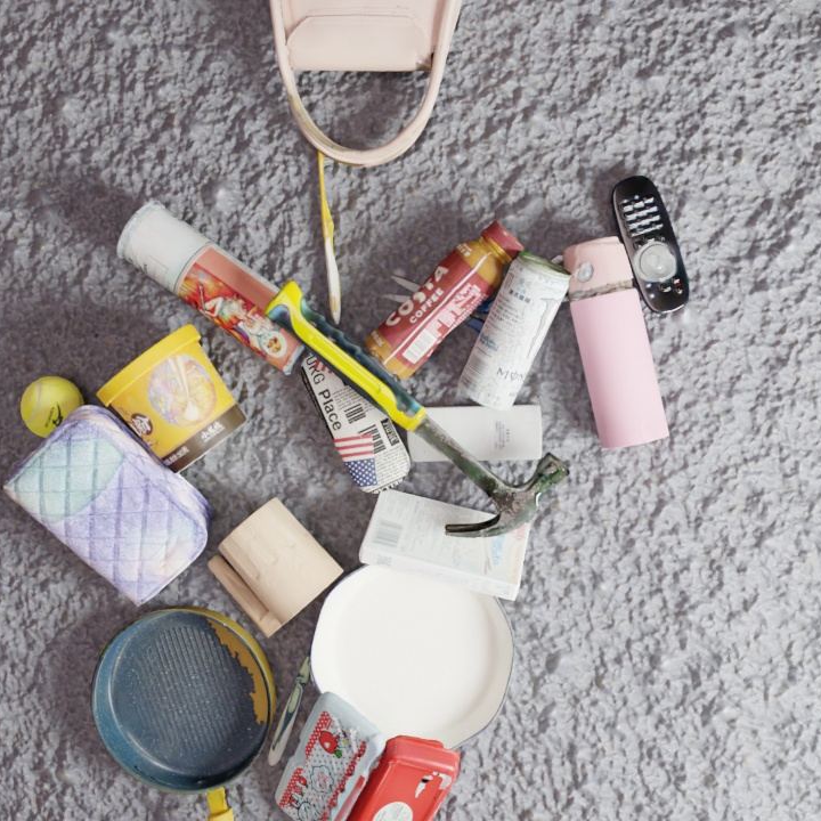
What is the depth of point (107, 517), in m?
1.034
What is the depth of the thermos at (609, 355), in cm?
101.3
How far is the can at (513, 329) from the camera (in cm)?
100.6
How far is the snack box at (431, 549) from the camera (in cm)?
103.7
